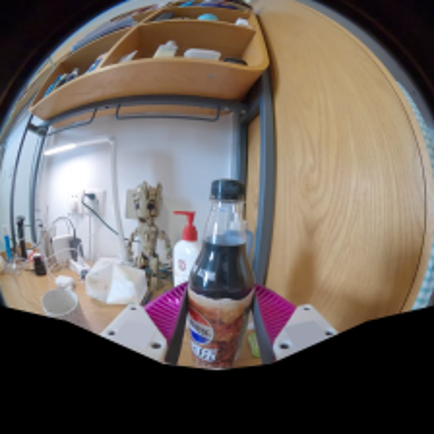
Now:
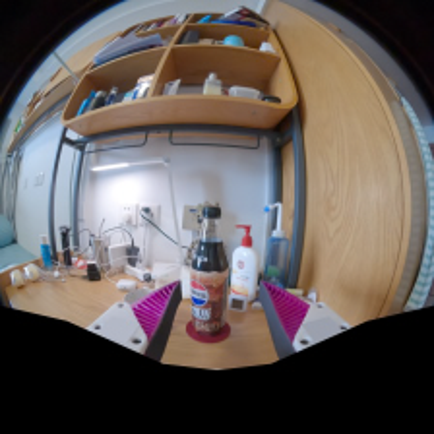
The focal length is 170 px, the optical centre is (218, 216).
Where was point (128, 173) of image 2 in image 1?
[78, 156]
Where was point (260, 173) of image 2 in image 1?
[222, 153]
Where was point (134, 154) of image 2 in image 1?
[86, 134]
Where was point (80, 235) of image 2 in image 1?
[35, 226]
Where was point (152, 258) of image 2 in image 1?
[97, 252]
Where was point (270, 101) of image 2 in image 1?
[232, 63]
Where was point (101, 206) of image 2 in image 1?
[53, 194]
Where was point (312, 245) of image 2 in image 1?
[284, 239]
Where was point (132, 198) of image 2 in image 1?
[79, 183]
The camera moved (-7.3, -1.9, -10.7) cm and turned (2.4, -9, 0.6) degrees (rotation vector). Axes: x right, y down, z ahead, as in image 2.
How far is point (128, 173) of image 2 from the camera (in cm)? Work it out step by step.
In image 1: (78, 156)
Lens distortion: too large to triangulate
Depth by eye ≈ 61.3 cm
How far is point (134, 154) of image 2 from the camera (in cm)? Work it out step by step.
In image 1: (86, 134)
Lens distortion: too large to triangulate
Depth by eye ≈ 61.1 cm
